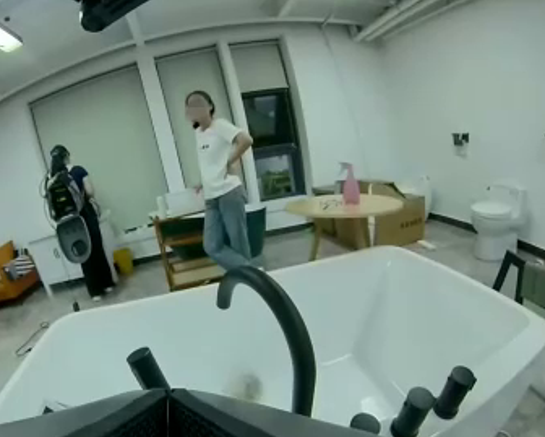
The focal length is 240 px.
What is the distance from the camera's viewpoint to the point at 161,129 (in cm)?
265.9

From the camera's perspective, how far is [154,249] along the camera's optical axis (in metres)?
2.82

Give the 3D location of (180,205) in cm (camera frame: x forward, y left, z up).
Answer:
(196.7, 74.0, 12.5)

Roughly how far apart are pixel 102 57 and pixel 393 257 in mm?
3362

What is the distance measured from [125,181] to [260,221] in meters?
1.70

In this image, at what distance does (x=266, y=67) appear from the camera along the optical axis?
3152 mm

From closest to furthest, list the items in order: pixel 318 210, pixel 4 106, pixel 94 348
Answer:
1. pixel 94 348
2. pixel 318 210
3. pixel 4 106

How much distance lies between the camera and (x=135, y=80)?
8.335 feet

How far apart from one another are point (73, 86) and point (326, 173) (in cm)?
333.9

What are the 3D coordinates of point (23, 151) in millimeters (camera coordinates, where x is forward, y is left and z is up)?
(2021, 2881, 1027)

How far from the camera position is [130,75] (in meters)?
2.51

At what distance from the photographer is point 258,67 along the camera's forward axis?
311.2 centimetres

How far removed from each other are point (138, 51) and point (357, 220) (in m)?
2.94

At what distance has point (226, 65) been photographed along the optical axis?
9.347ft

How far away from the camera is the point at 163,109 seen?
8.654 feet

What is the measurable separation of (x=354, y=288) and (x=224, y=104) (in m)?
2.73

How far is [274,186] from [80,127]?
2.61m

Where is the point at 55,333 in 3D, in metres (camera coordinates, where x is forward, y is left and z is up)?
(0.583, 0.753, -0.402)

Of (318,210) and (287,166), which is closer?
(318,210)

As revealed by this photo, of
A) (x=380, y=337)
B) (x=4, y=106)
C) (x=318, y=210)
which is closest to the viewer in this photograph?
(x=380, y=337)

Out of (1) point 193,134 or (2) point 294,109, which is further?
(2) point 294,109

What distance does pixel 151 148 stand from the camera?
8.942 feet

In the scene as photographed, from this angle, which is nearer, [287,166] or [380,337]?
[380,337]
